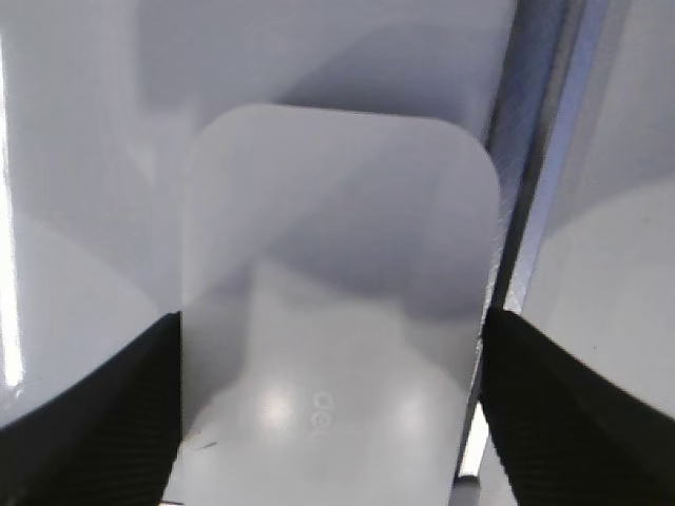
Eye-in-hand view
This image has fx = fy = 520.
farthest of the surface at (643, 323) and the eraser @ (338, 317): The surface at (643, 323).
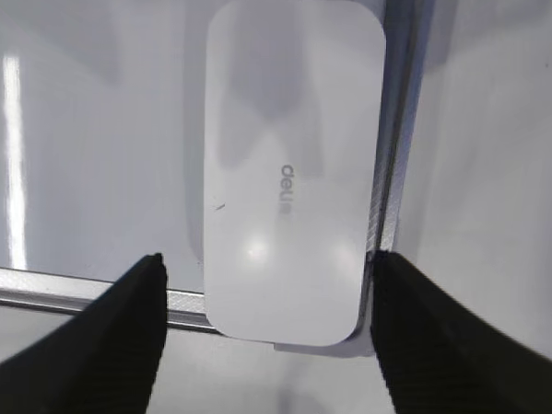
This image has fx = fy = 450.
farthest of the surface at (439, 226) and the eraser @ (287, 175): The surface at (439, 226).
